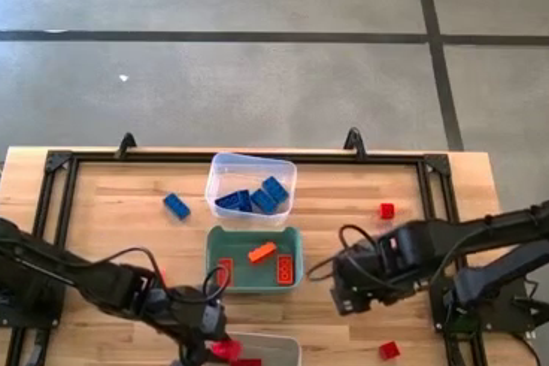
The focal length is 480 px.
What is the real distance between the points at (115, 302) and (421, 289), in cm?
51.4
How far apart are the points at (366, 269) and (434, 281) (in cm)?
19.4
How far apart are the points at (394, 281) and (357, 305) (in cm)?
13.3
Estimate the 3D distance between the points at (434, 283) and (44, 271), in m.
0.639
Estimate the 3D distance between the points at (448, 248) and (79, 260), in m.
0.526
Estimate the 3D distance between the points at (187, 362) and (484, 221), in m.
0.495
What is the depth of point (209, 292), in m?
0.850
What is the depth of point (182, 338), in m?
0.797
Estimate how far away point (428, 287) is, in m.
0.827
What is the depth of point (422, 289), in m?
0.825
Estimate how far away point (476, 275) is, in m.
0.888
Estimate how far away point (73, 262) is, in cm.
70.2
